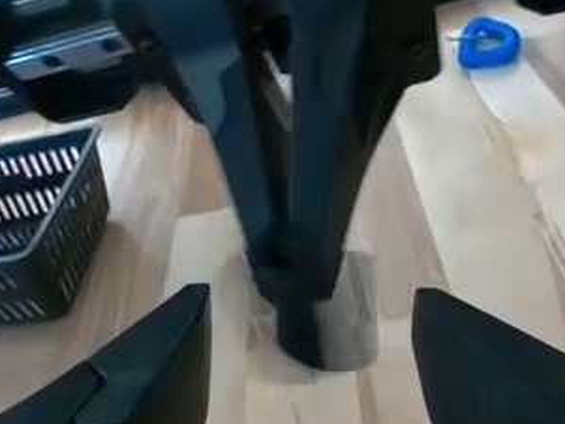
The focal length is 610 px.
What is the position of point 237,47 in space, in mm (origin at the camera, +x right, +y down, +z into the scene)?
(-10, -36, 133)

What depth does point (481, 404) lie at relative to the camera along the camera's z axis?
0.084 m

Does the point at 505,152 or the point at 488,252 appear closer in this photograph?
the point at 488,252

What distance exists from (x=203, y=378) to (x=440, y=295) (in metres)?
0.042

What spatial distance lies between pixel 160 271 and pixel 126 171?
4.53 inches

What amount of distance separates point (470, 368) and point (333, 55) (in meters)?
0.069

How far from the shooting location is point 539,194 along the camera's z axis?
0.286m

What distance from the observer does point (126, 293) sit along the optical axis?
30.5 centimetres

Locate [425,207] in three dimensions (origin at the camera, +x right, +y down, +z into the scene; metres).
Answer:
(0.069, -0.002, 0.300)

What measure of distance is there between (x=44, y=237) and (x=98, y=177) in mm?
75

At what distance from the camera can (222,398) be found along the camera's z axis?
24.0 centimetres

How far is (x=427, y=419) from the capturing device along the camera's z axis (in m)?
0.211

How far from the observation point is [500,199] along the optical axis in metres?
0.290

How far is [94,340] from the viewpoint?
0.935ft

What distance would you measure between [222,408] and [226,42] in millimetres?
154

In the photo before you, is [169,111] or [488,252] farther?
[169,111]

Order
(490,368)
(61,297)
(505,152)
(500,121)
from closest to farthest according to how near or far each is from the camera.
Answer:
(490,368)
(61,297)
(505,152)
(500,121)

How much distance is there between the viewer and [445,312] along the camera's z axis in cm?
9.7

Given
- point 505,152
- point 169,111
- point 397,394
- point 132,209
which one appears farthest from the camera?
point 169,111

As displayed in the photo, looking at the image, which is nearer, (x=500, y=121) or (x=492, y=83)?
(x=500, y=121)

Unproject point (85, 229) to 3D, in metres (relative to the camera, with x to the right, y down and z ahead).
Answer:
(-0.106, 0.010, 0.322)

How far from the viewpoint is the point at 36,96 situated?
7.31 inches

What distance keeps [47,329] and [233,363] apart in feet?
0.353
